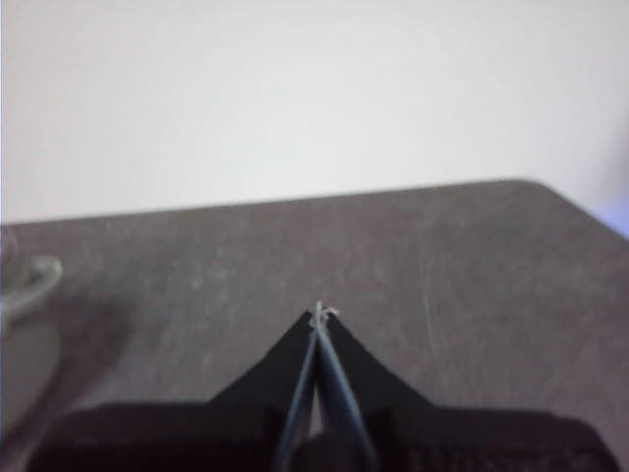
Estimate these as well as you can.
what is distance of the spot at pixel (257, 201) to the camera roughly 0.787 meters
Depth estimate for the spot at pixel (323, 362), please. roughly 0.108 meters
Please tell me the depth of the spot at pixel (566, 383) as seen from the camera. roughly 0.365 meters
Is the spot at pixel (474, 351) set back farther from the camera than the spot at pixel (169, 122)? no
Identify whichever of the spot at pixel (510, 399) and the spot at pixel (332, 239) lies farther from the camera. the spot at pixel (332, 239)
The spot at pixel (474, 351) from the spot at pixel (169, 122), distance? roughly 0.568 meters
